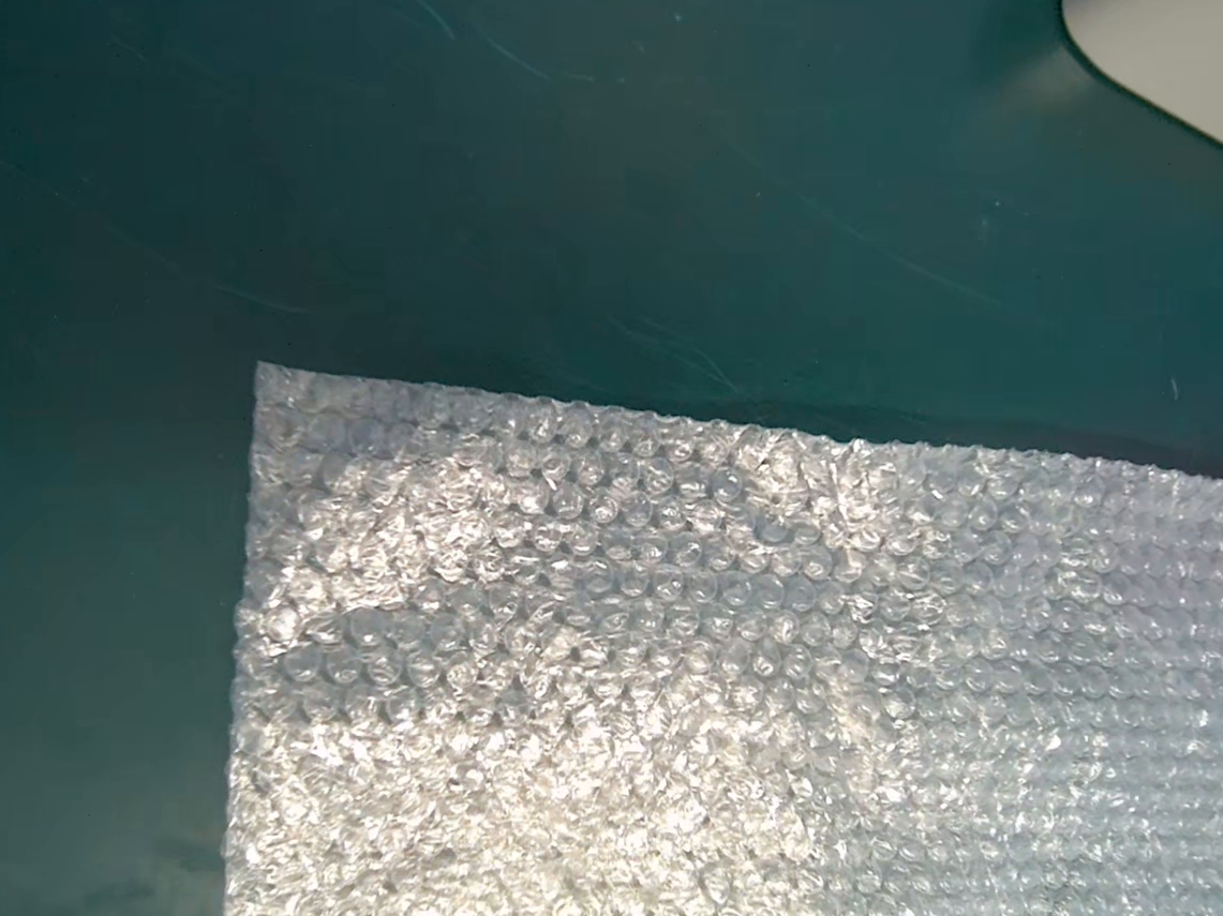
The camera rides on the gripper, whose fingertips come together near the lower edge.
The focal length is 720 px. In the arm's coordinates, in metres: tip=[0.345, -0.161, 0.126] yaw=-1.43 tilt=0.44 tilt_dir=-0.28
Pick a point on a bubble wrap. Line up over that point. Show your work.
Bubble wrap: at (680, 699)
Spot straight below the gripper: (509, 661)
Error right in the image ≈ 0.049 m
Error up in the image ≈ -0.013 m
Image right, in the arm's axes = (cos(yaw), sin(yaw)) = (cos(-1.43), sin(-1.43)) = (0.140, -0.990)
Image up, in the arm's axes = (-sin(yaw), cos(yaw)) = (0.990, 0.140)
Move = error right × image right + error up × image up = 0.049 × (0.140, -0.990) + (-0.013) × (0.990, 0.140) = (-0.006, -0.050) m
New position = tip + move = (0.345, -0.161) + (-0.006, -0.050) = (0.339, -0.211) m
Distance to move = √((-0.006)² + (-0.050)²) = 0.050 m
Lined up to begin with (within 0.02 m)? 0.050 ≥ 0.02, so no
